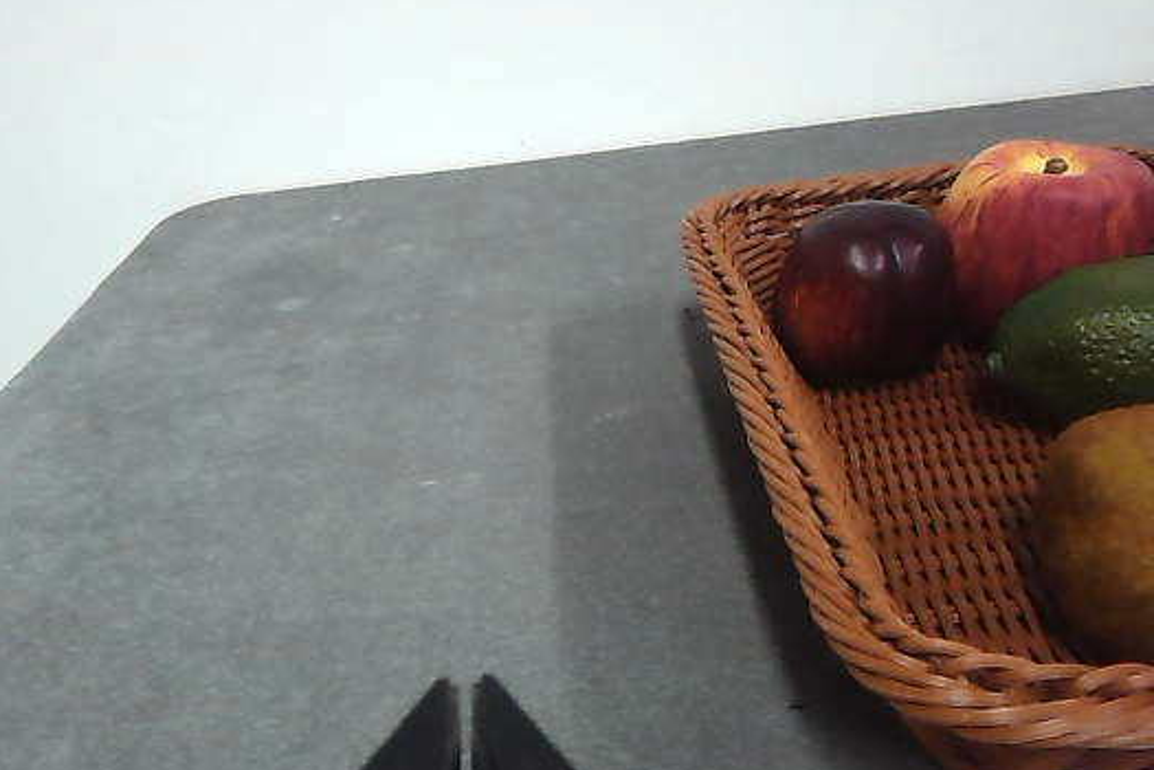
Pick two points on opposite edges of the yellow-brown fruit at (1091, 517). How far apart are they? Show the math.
Actual size: about 6.0 cm
Edge pixels: (1091, 416), (1091, 647)
Size in the image = 647 - 416 = 231 px
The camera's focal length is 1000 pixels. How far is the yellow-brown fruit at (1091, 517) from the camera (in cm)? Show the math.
Distance = focal length * actual size / size in the image = 1000 * 6.0 / 231 = 26.0 cm
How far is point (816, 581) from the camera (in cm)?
22.4
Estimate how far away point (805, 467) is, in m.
0.259
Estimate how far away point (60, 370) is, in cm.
51.0
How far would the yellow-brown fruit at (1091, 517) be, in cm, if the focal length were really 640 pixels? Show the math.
Distance = focal length * actual size / size in the image = 640 * 6.0 / 231 = 16.6 cm
